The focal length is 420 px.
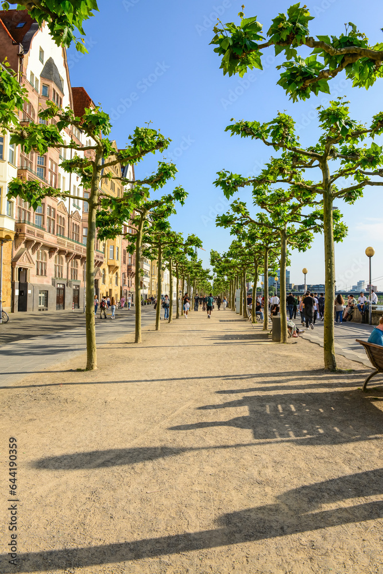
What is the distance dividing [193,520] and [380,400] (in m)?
4.59

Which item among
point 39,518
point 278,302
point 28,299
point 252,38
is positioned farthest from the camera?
point 28,299

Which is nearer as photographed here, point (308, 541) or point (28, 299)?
point (308, 541)

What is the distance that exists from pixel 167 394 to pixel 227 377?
1.96 metres

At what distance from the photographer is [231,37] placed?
14.9 ft

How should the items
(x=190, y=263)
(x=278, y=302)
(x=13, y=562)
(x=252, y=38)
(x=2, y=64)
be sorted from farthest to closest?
(x=190, y=263), (x=278, y=302), (x=2, y=64), (x=252, y=38), (x=13, y=562)

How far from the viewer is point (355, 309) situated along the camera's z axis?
29391mm

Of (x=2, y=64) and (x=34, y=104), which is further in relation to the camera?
(x=34, y=104)

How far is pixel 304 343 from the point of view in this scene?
596 inches

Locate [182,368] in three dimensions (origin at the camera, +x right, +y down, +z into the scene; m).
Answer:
(-0.20, 1.93, 9.79)

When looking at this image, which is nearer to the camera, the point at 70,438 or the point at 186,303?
the point at 70,438

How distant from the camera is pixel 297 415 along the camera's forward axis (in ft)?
19.6

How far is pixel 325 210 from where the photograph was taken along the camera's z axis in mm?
9898

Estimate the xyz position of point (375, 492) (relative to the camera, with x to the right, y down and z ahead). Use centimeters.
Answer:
(163, 182, 368)

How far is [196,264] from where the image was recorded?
48.2 m

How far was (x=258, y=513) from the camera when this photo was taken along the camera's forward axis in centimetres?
332

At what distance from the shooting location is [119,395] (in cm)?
715

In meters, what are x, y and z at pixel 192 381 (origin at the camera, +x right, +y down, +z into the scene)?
(0.01, 1.88, 8.23)

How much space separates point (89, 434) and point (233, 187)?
7935 millimetres

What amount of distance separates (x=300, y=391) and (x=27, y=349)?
361 inches

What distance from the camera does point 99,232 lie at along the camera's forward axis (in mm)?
15641

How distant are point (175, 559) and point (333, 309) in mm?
7847

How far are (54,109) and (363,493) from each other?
9366 mm
